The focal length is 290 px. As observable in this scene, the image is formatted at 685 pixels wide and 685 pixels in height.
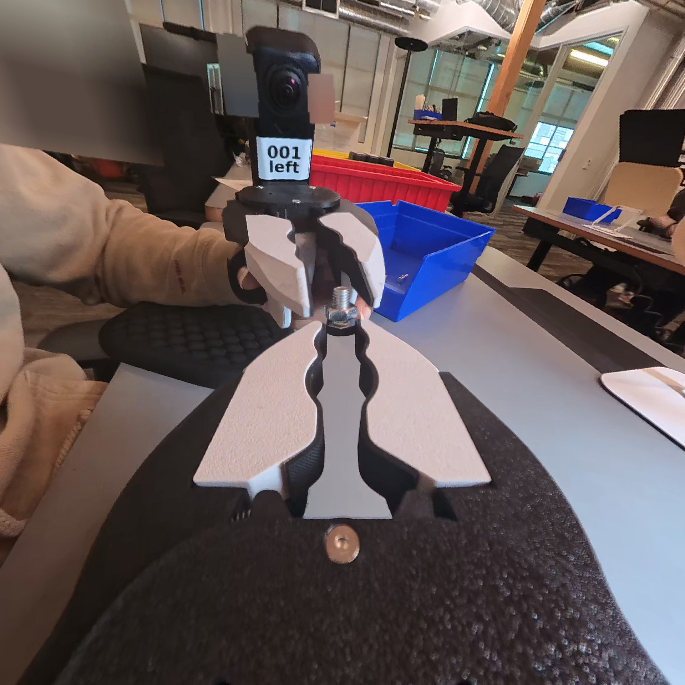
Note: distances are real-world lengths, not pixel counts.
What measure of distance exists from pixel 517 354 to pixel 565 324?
0.588 feet

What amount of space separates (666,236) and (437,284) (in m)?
2.23

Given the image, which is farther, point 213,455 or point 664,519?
point 664,519

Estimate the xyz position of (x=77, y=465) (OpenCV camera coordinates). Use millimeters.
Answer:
(-177, 82, 192)

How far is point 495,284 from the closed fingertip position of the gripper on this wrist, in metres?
0.55

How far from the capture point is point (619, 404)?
13.02 inches

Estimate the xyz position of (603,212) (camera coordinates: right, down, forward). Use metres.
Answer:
(1.674, -0.833, 1.846)

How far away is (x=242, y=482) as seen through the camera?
6.3 centimetres

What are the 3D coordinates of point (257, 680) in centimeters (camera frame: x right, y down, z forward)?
(-1.1, 4.3, 3.7)

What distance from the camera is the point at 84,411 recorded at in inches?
9.25

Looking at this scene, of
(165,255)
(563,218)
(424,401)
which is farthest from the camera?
(563,218)

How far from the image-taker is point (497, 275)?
2.070 feet

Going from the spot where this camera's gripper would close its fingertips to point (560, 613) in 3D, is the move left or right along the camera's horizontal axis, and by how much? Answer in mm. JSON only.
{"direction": "right", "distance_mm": 32}

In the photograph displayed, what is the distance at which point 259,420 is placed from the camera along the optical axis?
78mm

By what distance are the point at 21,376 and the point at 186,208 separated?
95.4 cm

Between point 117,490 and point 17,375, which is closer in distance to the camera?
point 117,490

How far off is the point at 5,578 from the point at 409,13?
7314mm

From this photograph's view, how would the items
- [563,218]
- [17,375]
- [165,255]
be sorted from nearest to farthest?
1. [17,375]
2. [165,255]
3. [563,218]

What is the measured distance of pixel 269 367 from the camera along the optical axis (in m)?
0.10

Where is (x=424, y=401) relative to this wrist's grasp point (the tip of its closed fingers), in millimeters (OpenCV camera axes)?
(24, 26, -61)

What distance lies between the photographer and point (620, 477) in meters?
0.25

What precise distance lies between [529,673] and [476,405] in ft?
0.17

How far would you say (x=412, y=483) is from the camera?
2.56 inches

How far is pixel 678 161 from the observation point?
135.1cm

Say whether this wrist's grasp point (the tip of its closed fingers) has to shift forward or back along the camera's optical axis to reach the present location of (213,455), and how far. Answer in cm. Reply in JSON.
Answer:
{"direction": "back", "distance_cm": 7.6}

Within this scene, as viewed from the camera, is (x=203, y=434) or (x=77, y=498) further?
(x=77, y=498)

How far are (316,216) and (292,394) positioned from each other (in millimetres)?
155
